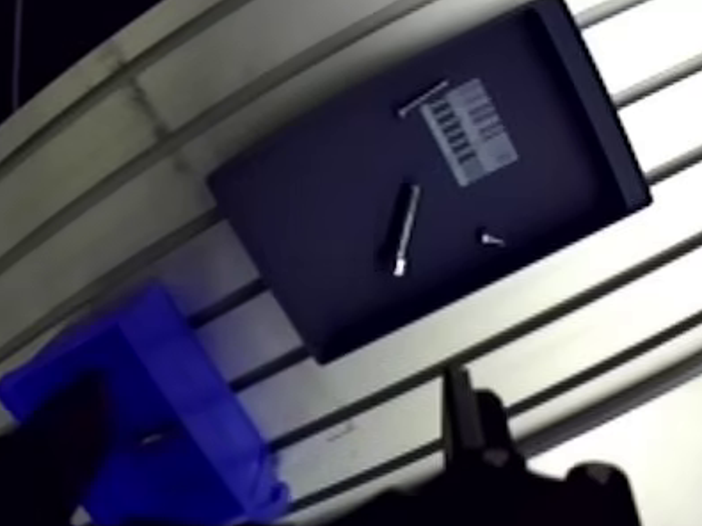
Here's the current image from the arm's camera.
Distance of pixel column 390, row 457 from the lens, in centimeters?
about 44 centimeters
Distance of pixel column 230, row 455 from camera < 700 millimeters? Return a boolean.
true
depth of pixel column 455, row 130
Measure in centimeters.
about 36 centimeters
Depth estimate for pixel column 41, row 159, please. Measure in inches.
about 15 inches
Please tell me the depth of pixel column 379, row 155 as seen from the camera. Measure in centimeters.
about 37 centimeters
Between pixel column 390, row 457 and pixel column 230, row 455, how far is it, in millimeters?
about 113 millimeters
